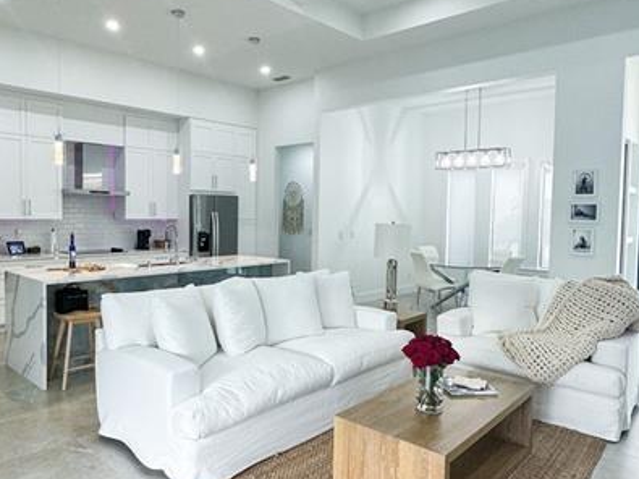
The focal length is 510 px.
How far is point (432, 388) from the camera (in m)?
2.525
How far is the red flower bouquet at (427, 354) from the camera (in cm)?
248.0
